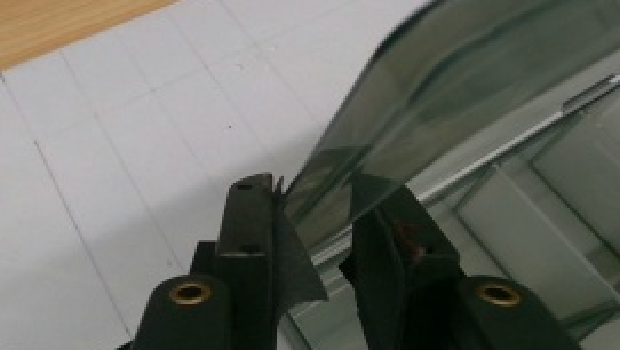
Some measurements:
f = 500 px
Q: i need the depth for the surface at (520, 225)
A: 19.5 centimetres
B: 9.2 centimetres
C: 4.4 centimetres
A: A
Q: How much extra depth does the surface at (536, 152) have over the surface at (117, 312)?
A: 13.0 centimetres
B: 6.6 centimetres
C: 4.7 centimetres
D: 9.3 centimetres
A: C
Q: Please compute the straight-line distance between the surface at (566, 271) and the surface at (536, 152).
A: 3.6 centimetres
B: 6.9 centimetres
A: B
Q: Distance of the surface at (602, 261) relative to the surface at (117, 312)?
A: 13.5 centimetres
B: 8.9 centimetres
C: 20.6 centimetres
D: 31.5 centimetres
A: C
